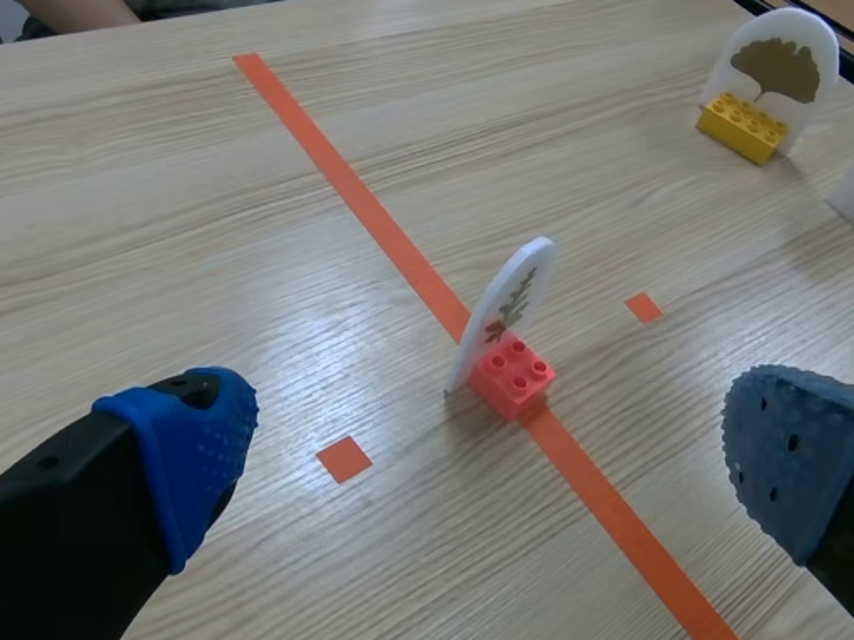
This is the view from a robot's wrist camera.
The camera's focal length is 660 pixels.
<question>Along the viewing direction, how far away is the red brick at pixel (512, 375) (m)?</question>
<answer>approx. 0.343 m</answer>
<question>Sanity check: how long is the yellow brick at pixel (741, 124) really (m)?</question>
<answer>approx. 0.066 m</answer>
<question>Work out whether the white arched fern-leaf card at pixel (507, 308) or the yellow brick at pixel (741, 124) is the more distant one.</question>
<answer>the yellow brick</answer>
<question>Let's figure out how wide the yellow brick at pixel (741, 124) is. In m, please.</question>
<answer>approx. 0.040 m</answer>
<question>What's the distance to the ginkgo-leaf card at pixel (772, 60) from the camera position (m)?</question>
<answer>approx. 0.513 m</answer>
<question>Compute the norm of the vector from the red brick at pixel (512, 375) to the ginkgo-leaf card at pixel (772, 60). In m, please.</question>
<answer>approx. 0.375 m</answer>
